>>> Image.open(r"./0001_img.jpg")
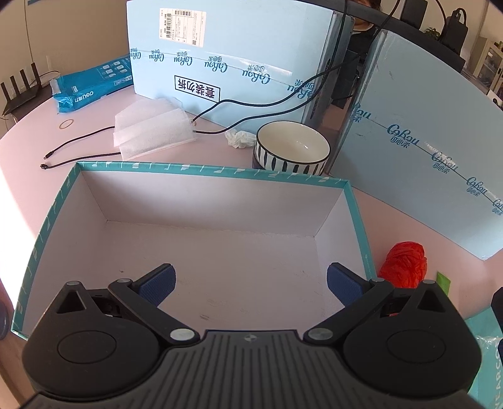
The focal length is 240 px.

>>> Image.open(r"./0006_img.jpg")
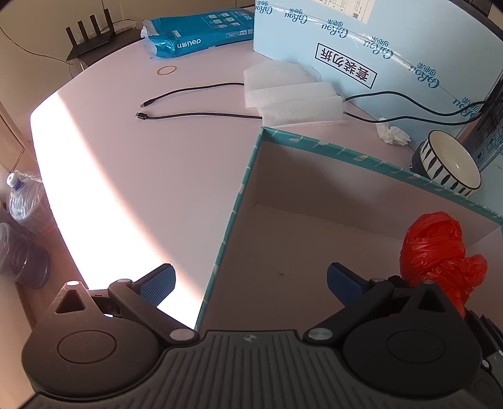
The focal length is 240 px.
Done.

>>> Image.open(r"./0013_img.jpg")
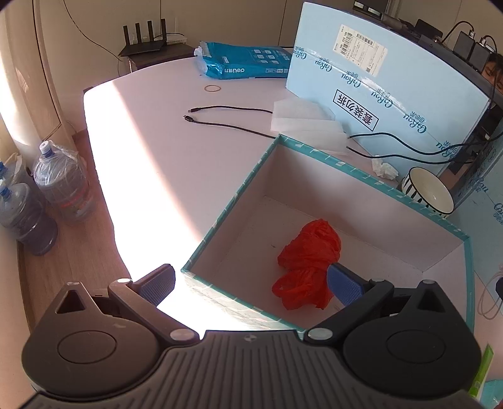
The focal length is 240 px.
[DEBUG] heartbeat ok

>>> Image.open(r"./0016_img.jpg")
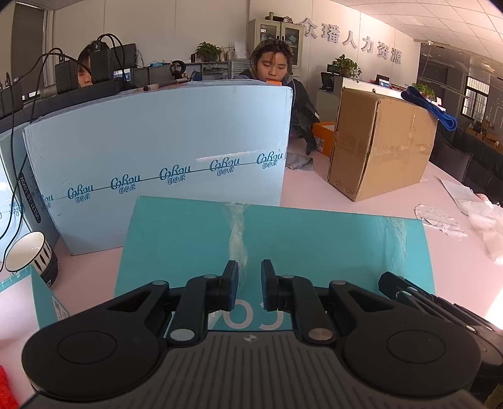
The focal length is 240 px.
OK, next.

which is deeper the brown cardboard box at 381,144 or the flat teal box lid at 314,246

The brown cardboard box.

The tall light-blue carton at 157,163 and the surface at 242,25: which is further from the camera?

The surface at 242,25.

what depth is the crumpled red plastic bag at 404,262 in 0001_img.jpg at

Approx. 25.9 cm.

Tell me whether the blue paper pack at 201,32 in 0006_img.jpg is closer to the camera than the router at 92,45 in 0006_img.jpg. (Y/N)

Y.

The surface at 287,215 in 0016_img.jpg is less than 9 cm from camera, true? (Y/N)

N.

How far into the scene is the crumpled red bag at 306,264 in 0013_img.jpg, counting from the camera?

Approx. 24.7 cm.

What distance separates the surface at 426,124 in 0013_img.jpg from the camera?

Approx. 32.1 cm.

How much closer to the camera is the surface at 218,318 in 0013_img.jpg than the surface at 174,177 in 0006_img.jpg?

4.2 cm.

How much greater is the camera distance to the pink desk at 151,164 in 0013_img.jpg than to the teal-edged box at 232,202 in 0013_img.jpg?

Approx. 18.0 cm.

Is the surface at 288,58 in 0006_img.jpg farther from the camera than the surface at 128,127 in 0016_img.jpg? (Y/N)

Y.

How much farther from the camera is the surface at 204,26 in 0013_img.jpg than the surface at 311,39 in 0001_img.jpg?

112.8 cm.

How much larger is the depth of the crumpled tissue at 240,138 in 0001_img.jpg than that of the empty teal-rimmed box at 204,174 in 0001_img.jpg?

Approx. 17.7 cm.

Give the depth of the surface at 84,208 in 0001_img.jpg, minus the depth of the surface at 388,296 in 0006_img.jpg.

15.5 cm.

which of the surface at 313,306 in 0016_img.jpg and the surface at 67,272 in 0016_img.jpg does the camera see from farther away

The surface at 67,272 in 0016_img.jpg.

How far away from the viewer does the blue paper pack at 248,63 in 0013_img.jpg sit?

Approx. 60.4 cm.

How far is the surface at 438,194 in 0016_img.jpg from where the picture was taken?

Approx. 66.1 cm.

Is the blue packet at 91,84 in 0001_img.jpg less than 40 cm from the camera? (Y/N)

N.

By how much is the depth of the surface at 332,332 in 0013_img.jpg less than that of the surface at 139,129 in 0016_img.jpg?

25.0 cm.

